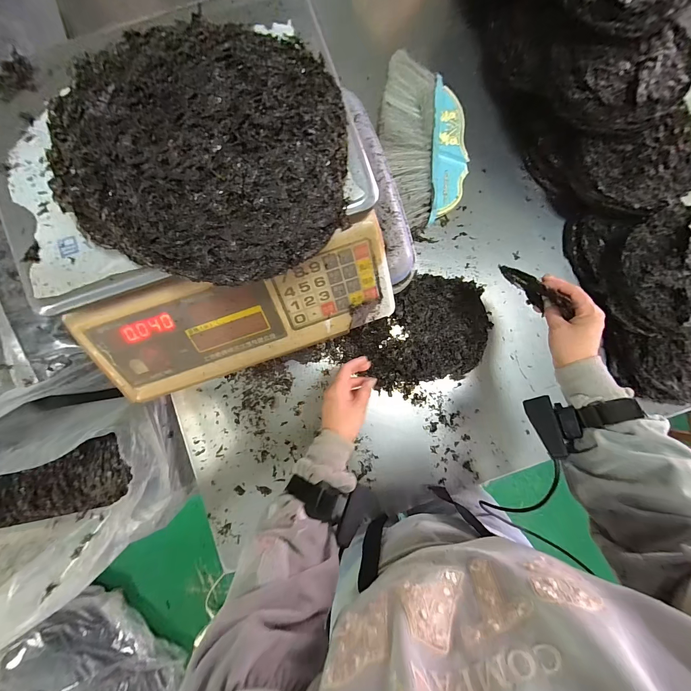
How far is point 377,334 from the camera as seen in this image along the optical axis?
545mm

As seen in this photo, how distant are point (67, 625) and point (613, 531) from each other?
1468 millimetres

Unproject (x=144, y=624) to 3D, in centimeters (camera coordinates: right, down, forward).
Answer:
(-69.0, 95.8, 105.2)

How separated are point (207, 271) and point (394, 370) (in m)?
0.37

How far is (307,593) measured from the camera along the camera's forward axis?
28.4cm

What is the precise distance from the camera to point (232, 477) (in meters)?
0.53

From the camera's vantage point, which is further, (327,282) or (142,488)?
(142,488)

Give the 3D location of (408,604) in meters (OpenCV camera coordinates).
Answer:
(0.045, 0.188, 0.222)

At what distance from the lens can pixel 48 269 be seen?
26.8 cm

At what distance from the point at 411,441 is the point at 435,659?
0.36 meters

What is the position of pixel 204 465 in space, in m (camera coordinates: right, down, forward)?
(-0.243, 0.208, 0.529)

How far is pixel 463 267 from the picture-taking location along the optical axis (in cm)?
56.3

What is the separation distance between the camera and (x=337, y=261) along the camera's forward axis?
1.054 feet

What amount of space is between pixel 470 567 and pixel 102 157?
433 millimetres

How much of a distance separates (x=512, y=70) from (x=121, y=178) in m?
0.66

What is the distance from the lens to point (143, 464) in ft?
1.32

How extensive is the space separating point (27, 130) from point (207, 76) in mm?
183

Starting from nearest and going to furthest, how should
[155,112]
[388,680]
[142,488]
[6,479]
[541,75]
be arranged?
1. [388,680]
2. [155,112]
3. [142,488]
4. [541,75]
5. [6,479]

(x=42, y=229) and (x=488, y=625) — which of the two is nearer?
(x=488, y=625)

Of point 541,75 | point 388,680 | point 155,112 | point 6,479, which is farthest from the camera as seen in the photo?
point 6,479

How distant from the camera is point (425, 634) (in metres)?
0.20

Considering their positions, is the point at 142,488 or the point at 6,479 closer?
the point at 142,488

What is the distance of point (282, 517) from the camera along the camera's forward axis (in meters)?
0.32
